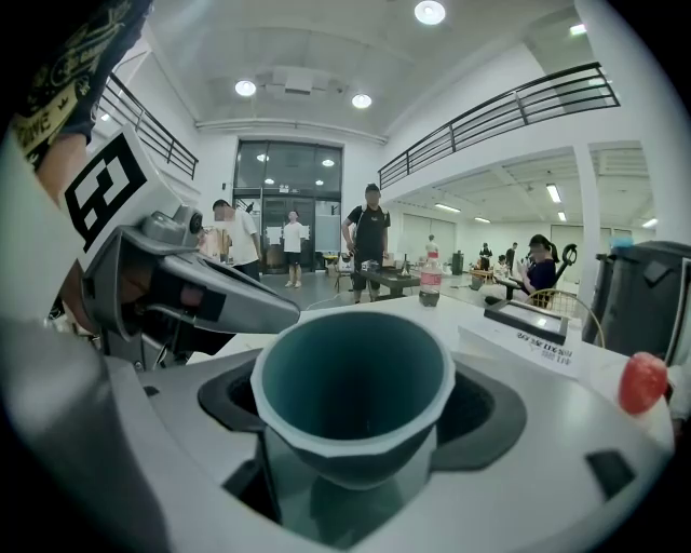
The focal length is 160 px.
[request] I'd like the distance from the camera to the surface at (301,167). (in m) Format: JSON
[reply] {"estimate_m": 4.7}
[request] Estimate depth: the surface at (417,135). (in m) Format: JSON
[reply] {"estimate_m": 3.4}
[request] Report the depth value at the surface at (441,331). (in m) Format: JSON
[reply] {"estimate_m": 0.3}
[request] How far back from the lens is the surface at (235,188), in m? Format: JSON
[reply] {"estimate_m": 4.1}
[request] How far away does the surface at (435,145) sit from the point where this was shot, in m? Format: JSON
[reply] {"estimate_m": 2.9}
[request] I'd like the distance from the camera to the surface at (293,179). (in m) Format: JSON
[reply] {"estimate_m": 4.7}
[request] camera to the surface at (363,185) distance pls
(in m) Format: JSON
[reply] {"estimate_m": 5.2}
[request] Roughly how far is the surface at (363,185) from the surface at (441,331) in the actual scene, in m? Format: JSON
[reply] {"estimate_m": 5.9}
